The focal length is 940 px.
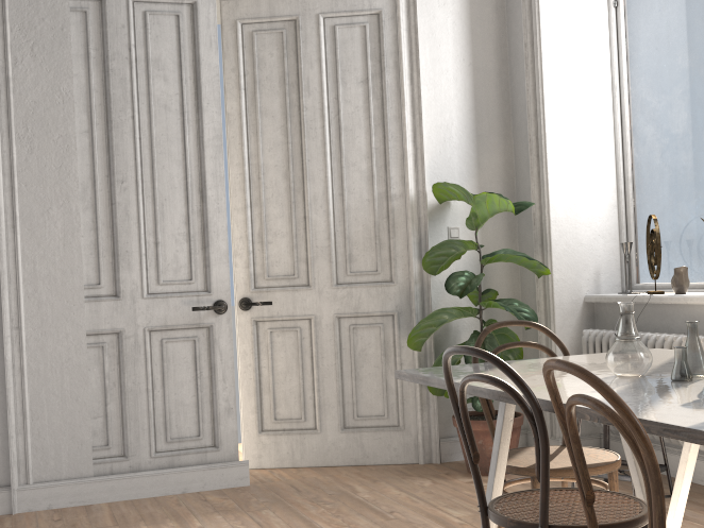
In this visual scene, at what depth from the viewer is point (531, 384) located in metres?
2.74

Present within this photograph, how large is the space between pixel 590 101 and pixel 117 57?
2.70 metres

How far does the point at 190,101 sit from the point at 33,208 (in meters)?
1.03

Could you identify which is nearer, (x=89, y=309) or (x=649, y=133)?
(x=89, y=309)

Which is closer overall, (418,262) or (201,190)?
(201,190)

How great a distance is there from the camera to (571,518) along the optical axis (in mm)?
2508

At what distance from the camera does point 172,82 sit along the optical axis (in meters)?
5.12

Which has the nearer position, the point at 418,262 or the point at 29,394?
the point at 29,394

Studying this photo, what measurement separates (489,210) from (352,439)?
61.7 inches

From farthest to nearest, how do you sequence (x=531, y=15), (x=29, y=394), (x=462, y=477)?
(x=531, y=15), (x=462, y=477), (x=29, y=394)

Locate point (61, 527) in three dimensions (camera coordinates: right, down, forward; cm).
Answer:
(-137, 125, 439)

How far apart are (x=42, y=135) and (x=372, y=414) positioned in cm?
243

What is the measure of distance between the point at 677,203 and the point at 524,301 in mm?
1062

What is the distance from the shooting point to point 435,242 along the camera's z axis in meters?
5.59

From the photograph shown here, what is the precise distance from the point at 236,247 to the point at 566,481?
2.71 metres

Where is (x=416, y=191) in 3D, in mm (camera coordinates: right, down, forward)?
(375, -423, 5553)

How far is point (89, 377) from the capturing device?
4919mm

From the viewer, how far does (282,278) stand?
18.4 feet

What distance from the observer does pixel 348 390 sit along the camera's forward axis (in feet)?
18.3

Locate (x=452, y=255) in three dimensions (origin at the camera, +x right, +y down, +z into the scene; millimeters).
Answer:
(569, -48, 5380)

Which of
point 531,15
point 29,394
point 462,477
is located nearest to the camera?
point 29,394

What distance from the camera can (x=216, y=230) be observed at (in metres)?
5.16

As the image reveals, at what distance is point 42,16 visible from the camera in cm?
486
